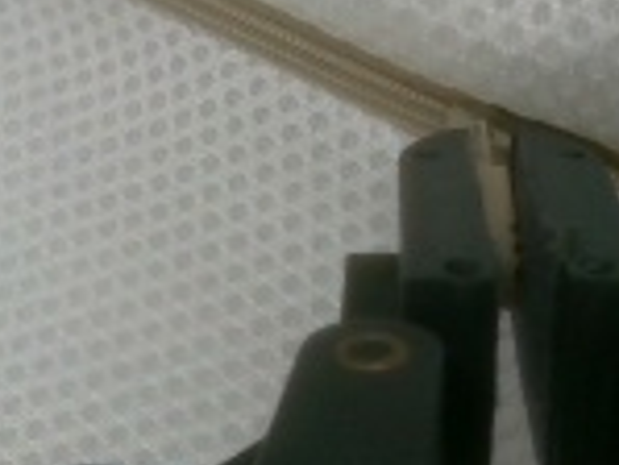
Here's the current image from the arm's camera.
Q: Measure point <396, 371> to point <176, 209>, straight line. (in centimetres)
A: 7.7
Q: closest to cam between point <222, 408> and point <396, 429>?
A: point <396, 429>
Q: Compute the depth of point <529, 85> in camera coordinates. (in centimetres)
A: 10.0
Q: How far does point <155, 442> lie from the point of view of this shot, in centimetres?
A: 14.0
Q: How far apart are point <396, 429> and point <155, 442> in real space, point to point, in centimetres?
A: 8.4
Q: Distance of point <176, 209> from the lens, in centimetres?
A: 13.9
